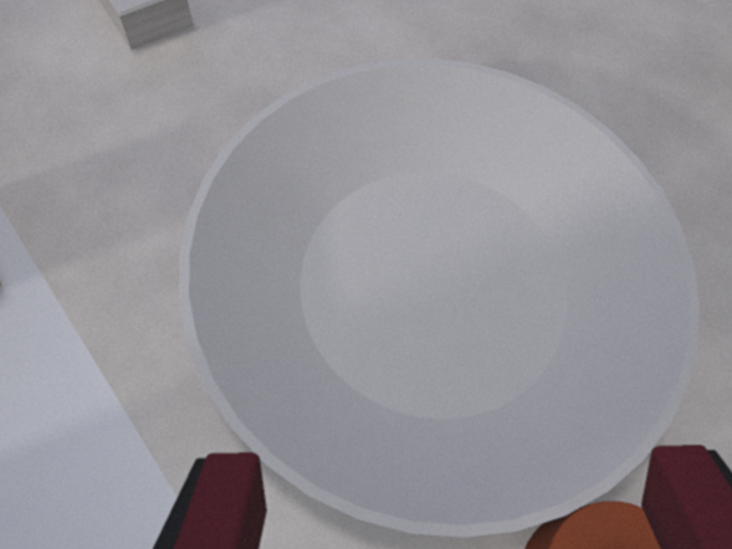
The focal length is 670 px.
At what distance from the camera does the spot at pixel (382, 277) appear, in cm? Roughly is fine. 23cm
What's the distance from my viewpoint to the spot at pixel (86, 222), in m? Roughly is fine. 0.23m
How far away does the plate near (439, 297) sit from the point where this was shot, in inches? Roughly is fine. 9in
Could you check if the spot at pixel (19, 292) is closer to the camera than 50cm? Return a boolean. True
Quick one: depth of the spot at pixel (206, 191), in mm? 212mm
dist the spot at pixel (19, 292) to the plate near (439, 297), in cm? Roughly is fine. 14cm
